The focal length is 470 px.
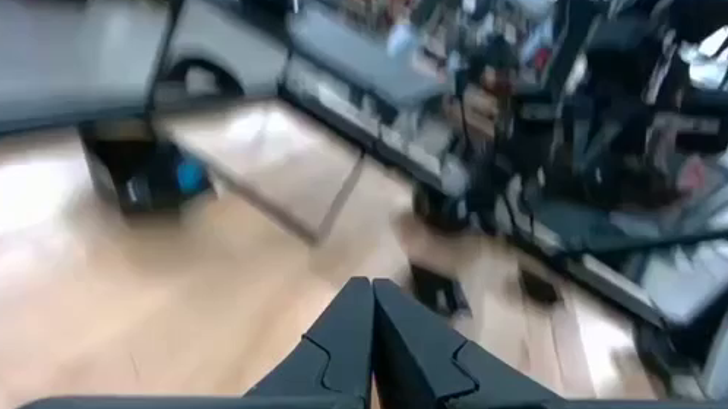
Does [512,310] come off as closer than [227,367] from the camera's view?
No

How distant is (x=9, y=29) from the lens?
7.839ft

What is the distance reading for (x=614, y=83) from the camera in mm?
459

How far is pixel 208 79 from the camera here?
634 millimetres

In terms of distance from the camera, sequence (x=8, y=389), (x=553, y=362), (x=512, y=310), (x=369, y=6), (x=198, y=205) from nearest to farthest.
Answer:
(x=8, y=389) → (x=198, y=205) → (x=553, y=362) → (x=512, y=310) → (x=369, y=6)

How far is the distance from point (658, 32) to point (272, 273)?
1.341 ft

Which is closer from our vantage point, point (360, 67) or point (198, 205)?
point (198, 205)

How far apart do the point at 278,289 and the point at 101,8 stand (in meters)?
3.784

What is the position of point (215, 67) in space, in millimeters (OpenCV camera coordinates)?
(-200, -183, 629)

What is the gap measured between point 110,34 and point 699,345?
11.242 feet

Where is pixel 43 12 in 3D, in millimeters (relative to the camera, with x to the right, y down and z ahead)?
(-1954, -1172, 2779)

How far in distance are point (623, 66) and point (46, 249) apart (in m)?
0.491

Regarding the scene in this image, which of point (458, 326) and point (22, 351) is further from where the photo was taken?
point (458, 326)

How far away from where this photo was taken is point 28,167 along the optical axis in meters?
0.338

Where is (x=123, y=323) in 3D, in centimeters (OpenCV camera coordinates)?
(-14.4, 7.1, 27.0)

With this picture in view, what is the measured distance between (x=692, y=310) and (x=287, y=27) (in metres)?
0.705

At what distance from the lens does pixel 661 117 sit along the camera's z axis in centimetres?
44.3

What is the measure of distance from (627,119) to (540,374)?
10.02 inches

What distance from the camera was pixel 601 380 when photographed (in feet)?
1.695

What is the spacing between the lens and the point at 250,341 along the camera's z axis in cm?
31.1

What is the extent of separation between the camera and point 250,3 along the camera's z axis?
43.8cm

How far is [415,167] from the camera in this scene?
2.529 feet

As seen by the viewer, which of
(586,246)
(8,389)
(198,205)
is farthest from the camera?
(586,246)
